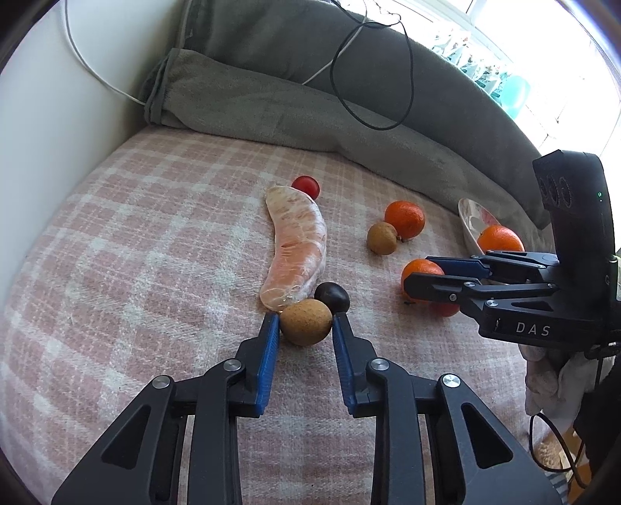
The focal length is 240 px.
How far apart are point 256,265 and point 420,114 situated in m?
0.305

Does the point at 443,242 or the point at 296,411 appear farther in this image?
the point at 443,242

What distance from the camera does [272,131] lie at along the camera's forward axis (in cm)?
24.5

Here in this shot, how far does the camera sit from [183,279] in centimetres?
12.9

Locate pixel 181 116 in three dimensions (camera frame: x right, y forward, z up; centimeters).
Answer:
(-14.3, 21.2, 16.3)

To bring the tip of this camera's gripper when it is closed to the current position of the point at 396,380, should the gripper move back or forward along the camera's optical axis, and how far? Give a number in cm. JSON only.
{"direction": "back", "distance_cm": 6.1}

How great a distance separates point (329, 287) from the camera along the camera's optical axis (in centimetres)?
14.7

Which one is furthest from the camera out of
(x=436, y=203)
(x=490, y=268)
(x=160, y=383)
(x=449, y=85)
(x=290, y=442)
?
(x=436, y=203)

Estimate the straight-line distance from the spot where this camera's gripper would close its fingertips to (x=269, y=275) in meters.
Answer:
0.038

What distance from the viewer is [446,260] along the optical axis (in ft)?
0.565

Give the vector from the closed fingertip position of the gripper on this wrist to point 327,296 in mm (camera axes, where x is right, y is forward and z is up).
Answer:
(13, 13, 12)

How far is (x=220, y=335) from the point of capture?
11.8 cm

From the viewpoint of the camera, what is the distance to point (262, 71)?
23.8 centimetres

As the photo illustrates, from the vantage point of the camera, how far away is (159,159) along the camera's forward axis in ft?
0.609

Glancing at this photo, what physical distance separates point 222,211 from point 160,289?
7.8 centimetres

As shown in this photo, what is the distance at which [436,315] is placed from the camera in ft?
0.595

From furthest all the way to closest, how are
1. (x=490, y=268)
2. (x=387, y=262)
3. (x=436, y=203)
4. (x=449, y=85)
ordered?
(x=436, y=203) → (x=449, y=85) → (x=387, y=262) → (x=490, y=268)

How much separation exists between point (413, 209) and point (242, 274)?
0.165 metres

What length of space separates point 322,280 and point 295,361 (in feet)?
0.204

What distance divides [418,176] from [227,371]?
0.322 metres

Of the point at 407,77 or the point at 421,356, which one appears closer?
the point at 421,356

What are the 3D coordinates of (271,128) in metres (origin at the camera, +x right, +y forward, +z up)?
(-0.040, 0.243, 0.149)

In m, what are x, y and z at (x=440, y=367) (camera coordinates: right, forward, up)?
(0.102, 0.148, -0.083)

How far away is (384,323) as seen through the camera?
15.9 cm

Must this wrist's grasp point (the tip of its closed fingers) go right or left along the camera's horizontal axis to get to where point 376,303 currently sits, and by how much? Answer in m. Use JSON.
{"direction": "right", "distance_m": 0.052}

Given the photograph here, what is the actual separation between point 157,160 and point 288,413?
23.5cm

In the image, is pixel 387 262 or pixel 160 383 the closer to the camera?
pixel 160 383
